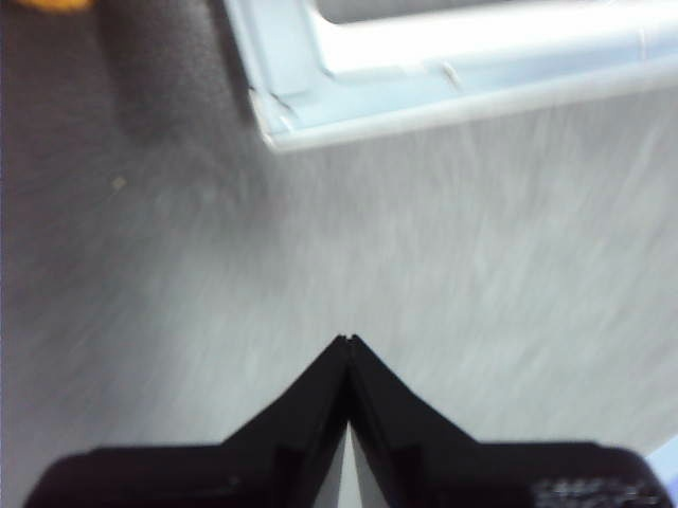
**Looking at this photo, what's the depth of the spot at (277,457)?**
About 5.9 cm from the camera.

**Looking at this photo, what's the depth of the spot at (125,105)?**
About 19.8 cm from the camera.

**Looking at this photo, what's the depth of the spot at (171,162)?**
About 20.5 cm from the camera.

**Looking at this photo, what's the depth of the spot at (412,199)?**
About 25.3 cm from the camera.

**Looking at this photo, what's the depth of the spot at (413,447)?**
About 6.7 cm from the camera.

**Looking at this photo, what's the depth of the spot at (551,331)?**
About 29.1 cm from the camera.

